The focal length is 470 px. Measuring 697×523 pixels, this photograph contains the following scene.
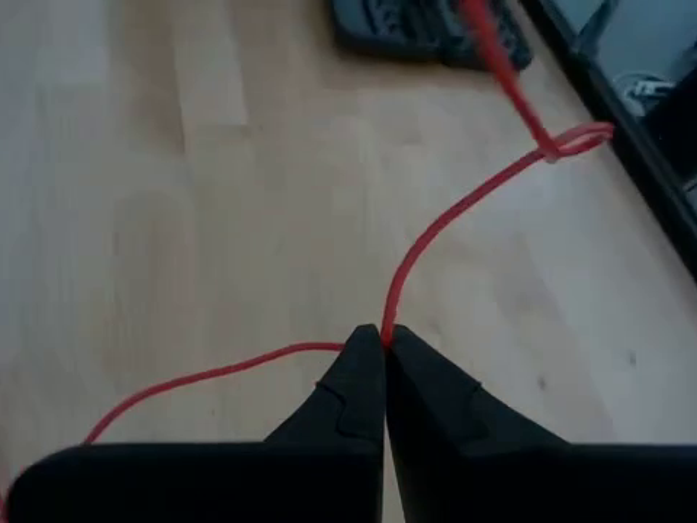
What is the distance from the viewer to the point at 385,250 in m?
0.294

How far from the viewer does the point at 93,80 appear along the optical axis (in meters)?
0.303

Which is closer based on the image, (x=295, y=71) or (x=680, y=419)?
(x=680, y=419)

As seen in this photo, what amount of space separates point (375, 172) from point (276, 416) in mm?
174

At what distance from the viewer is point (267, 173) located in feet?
0.986

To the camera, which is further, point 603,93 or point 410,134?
point 603,93

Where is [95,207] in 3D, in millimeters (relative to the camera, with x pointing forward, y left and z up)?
(260, 142, 30)

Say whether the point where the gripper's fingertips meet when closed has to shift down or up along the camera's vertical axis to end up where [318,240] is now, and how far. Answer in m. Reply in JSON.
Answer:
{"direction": "up", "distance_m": 0.032}

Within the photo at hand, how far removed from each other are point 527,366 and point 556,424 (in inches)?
1.36

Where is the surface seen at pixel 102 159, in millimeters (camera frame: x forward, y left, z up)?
(276, 146, 61)

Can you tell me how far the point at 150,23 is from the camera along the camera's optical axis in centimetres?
34.1

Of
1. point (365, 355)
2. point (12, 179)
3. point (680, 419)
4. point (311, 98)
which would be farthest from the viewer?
point (311, 98)

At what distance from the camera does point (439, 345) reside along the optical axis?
0.271 meters

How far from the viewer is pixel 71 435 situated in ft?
0.672

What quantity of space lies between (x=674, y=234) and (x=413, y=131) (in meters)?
0.214

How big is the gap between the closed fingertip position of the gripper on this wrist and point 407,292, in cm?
17.6

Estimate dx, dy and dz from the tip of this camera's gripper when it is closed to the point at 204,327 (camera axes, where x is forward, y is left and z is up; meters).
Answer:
(0.134, 0.083, -0.015)

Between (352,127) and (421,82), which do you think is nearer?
(352,127)

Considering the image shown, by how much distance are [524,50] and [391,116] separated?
0.508 feet

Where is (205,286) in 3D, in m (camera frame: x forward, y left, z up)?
(0.254, 0.077, -0.014)

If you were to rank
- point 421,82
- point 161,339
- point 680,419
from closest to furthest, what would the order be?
point 161,339 → point 680,419 → point 421,82

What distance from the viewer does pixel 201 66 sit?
1.092 ft

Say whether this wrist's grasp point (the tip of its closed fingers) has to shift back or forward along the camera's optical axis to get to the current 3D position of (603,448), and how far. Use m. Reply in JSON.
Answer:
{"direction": "back", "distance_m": 0.074}

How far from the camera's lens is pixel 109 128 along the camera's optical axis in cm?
28.8

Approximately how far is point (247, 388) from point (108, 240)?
111 mm

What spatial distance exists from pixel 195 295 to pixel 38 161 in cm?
12.3

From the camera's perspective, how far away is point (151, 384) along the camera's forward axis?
0.733ft
